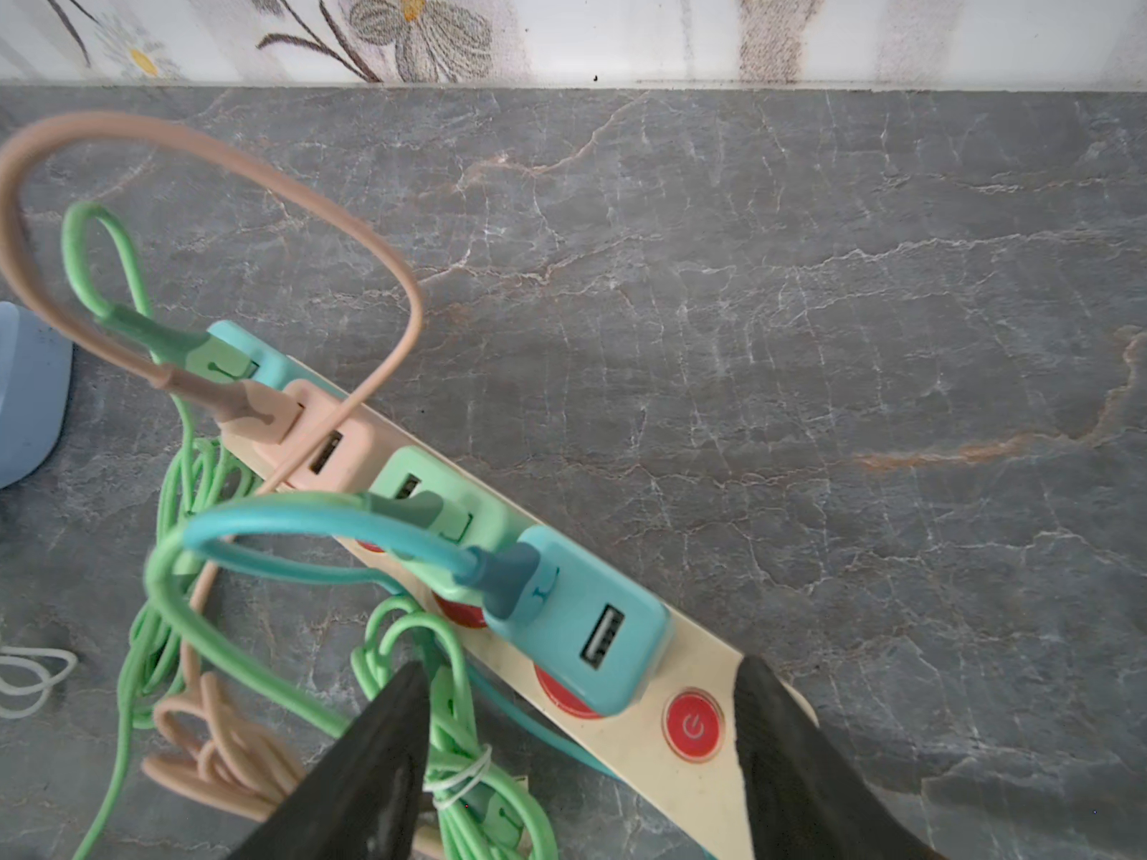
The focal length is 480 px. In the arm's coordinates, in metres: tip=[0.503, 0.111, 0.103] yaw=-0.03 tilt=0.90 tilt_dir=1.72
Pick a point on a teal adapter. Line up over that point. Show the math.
Teal adapter: at (589, 617)
Spot straight below the gripper: (583, 690)
Offset right in the picture ≈ 0.002 m
Offset up in the picture ≈ 0.013 m
Picture right, in the arm's axes = (cos(yaw), sin(yaw)) = (cos(-0.03), sin(-0.03)) = (1.000, -0.030)
Picture up, in the arm's axes = (-sin(yaw), cos(yaw)) = (0.030, 1.000)
Move = offset right · picture right + offset up · picture up = 0.002 · (1.000, -0.030) + 0.013 · (0.030, 1.000) = (0.002, 0.013) m
New position = tip + move = (0.503, 0.111) + (0.002, 0.013) = (0.505, 0.124) m
Distance to move = √(0.002² + 0.013²) = 0.013 m
Already lined up (within 0.02 m)? 0.013 < 0.02, so yes
